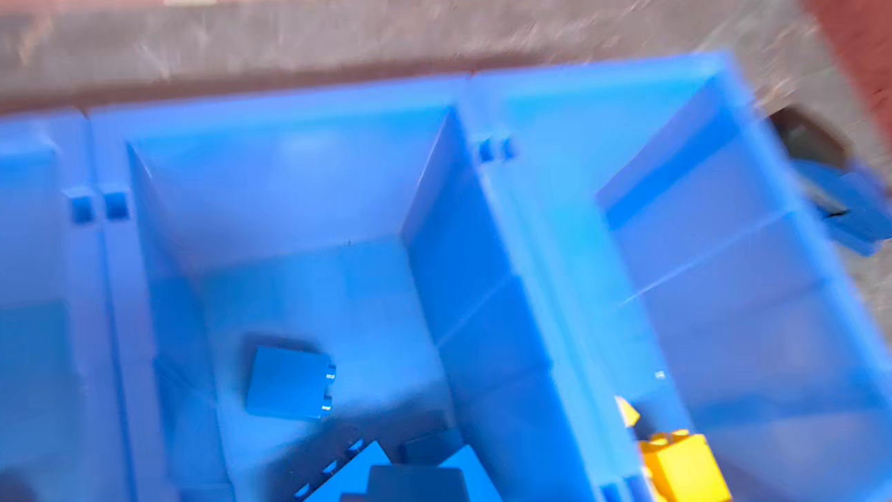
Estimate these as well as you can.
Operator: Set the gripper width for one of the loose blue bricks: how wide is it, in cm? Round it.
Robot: 4 cm
